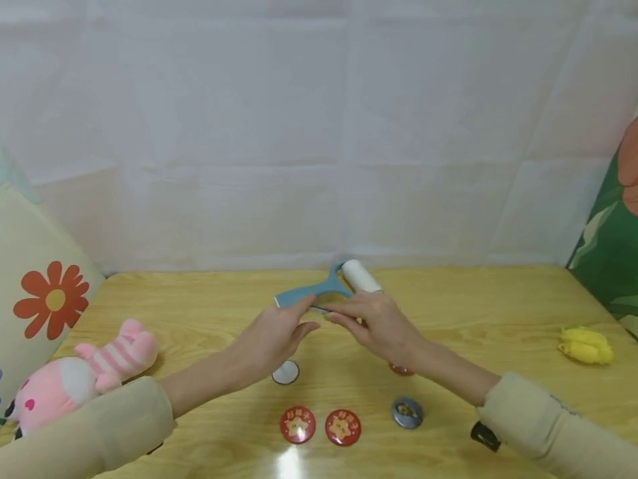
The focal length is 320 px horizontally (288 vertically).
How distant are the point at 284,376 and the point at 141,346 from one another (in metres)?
0.225

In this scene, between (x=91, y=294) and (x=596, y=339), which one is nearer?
(x=596, y=339)

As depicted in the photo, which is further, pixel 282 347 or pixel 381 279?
pixel 381 279

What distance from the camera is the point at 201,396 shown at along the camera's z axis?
1.023 ft

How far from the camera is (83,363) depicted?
45.2 centimetres

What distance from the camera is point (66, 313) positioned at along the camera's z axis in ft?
1.868

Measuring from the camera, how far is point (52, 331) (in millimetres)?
534

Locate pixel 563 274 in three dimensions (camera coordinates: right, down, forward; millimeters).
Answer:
(518, 83, 706)

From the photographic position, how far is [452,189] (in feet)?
1.983

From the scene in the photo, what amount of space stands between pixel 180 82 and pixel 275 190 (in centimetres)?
23.4

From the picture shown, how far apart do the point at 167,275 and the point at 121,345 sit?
0.681ft

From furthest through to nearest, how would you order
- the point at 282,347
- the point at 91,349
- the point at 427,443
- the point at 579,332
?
the point at 579,332 > the point at 91,349 > the point at 427,443 > the point at 282,347

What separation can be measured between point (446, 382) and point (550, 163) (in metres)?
0.487

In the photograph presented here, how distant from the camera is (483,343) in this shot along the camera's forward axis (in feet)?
1.877

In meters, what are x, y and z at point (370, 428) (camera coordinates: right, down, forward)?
(0.073, 0.292, 0.457)

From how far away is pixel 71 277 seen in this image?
1.885ft

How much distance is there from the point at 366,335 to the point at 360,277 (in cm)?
24.6

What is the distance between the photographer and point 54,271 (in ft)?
1.770

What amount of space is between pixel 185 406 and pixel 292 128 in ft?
1.483

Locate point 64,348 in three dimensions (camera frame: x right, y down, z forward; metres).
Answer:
(-0.438, 0.207, 0.542)

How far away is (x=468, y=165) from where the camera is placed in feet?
1.915

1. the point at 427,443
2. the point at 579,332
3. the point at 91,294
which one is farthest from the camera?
the point at 91,294
